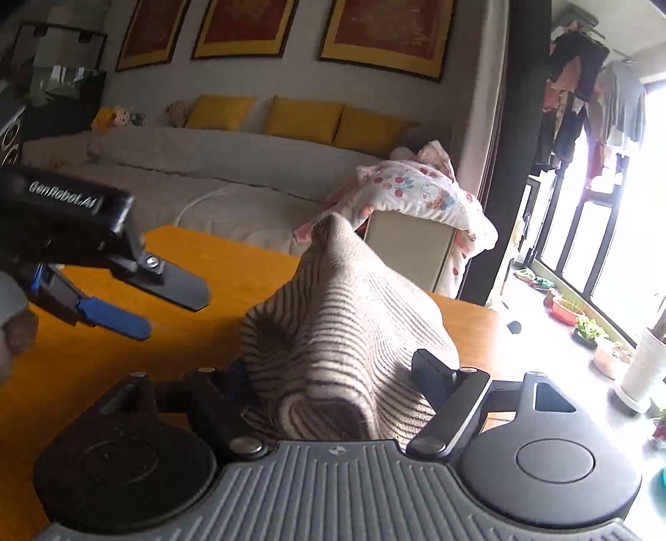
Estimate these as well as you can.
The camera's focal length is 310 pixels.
the wooden table seen at <225, 266> or the spot at <235, 187> in front: The wooden table seen at <225, 266>
distance from camera to the spot at <285, 71>: 146 centimeters
camera depth of the spot at <570, 281>: 258 centimeters
deeper object, the spot at <262, 194> vs the spot at <310, 130>: The spot at <310, 130>
the spot at <443, 157> or the spot at <562, 193> nearer camera: The spot at <443, 157>
estimated 3D distance, the spot at <443, 157> to the wooden table seen at <225, 266>: 77 centimeters
